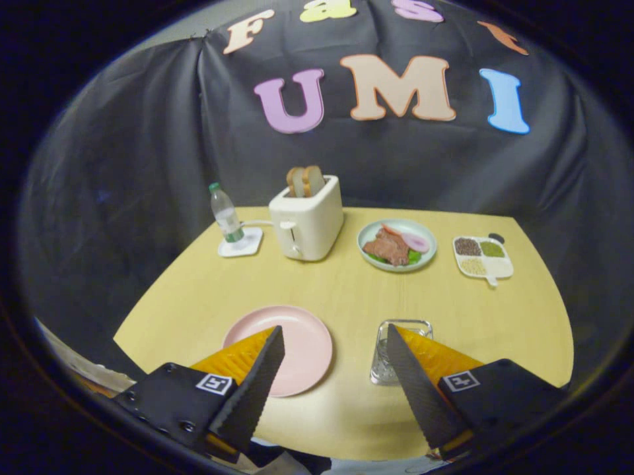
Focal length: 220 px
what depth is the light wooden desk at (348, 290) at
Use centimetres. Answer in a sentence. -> The camera is 44.6 cm from the light wooden desk at (348, 290).
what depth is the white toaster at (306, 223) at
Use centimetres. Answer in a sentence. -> The camera is 46.8 cm from the white toaster at (306, 223).
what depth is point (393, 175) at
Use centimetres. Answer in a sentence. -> The camera is 68.8 cm from point (393, 175).
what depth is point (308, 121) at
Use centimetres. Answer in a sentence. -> The camera is 66.6 cm from point (308, 121).
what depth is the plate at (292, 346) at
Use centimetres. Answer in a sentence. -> The camera is 34.0 cm from the plate at (292, 346).
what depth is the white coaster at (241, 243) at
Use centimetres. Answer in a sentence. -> The camera is 62.5 cm from the white coaster at (241, 243).
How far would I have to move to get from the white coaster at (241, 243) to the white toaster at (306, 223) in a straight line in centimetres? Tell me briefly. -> Looks like 26.4 cm.
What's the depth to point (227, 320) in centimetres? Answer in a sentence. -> It's roughly 41.2 cm from the lens.
